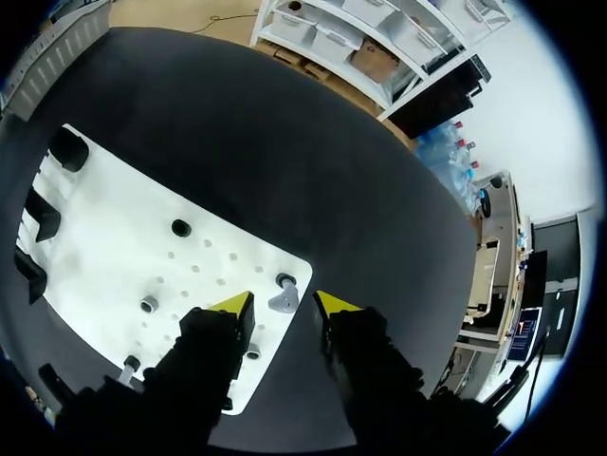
A straight line from point 199,251 to the small grey earbud at 284,302 would be seven centimetres long.
Point 285,260 appears at a camera distance of fourteen centimetres.
Point 355,286 is at a depth of sixteen centimetres.
The black peg at 285,281 is at a depth of twelve centimetres.
The distance between the lens and the small grey earbud at 284,302 is eleven centimetres.
